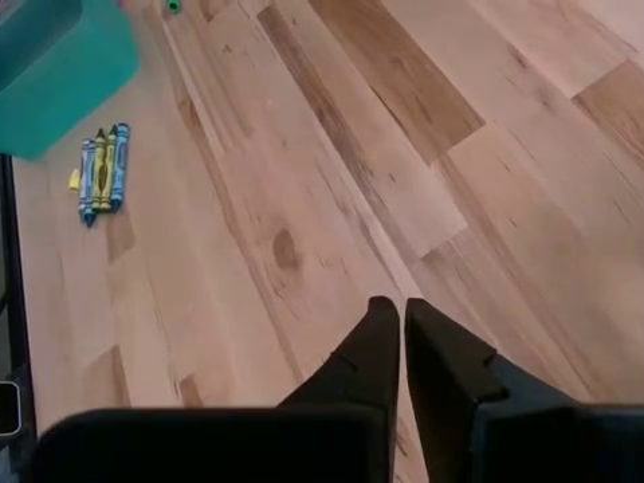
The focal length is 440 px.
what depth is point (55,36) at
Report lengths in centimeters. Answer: Around 50.5 centimeters
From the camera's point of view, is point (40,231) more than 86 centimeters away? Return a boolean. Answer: False
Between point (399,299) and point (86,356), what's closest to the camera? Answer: Point (399,299)
